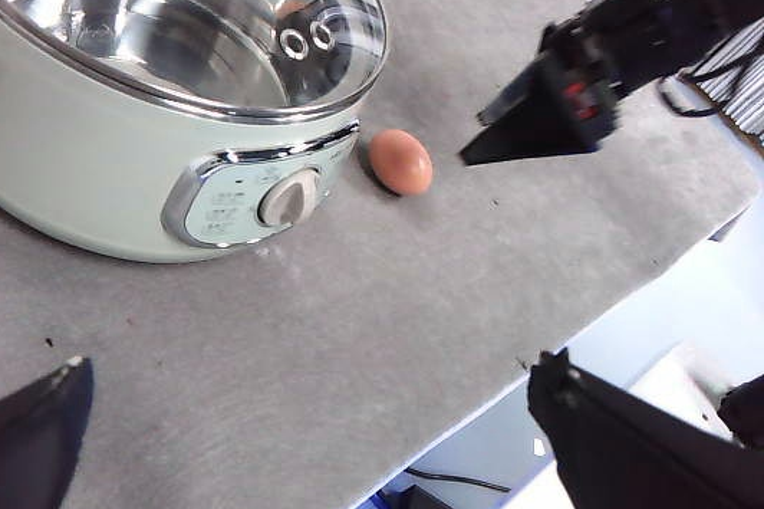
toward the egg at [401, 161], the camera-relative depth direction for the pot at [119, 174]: farther
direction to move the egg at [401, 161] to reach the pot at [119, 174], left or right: left
